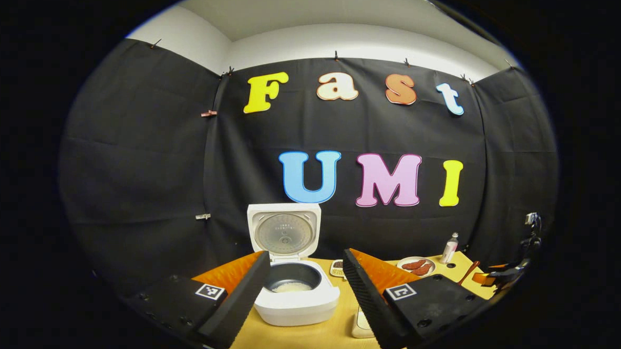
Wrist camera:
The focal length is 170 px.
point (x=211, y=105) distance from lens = 91.6 cm
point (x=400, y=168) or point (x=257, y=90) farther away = point (x=257, y=90)
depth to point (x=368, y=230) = 79.7 cm
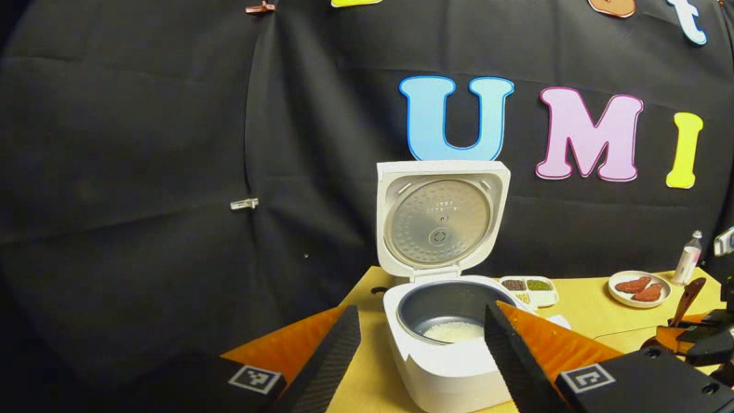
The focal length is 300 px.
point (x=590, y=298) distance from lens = 58.3 cm
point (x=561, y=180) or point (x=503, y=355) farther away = point (x=561, y=180)
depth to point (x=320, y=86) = 82.2 cm
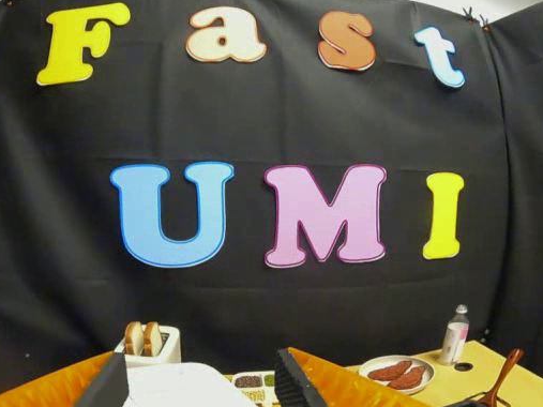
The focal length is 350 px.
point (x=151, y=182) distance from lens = 84.1 cm
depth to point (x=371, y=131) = 92.0 cm
